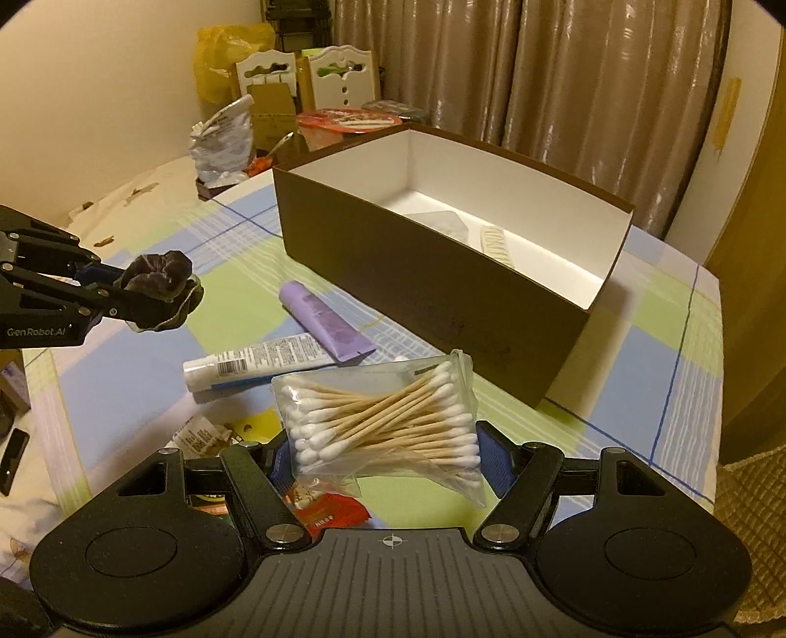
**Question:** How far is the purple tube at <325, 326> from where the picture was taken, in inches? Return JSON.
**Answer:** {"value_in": 12.9}

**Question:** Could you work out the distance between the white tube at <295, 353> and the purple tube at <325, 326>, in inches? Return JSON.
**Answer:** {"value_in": 1.4}

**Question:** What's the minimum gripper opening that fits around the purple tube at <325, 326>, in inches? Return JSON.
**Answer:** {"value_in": 1.2}

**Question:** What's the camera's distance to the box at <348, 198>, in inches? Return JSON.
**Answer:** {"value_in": 11.8}

